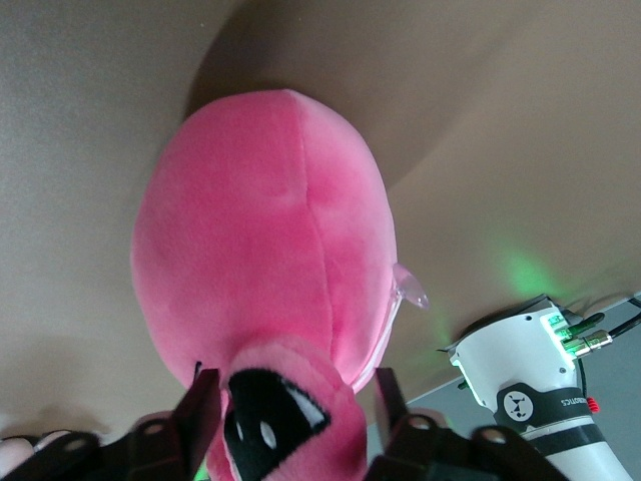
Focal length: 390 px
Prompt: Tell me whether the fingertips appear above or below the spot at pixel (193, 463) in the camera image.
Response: Above

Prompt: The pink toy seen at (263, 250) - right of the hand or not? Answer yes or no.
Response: No

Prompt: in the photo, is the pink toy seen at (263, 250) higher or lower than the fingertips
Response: Higher

